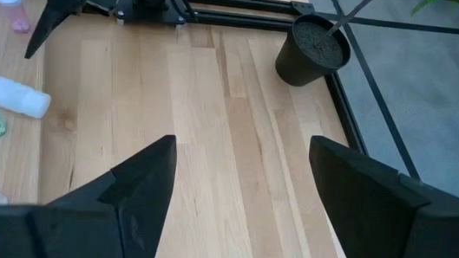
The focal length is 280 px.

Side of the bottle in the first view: left.
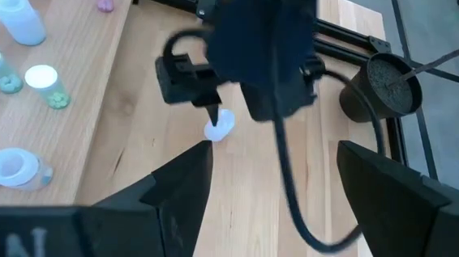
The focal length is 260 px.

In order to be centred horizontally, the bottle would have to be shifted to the right.
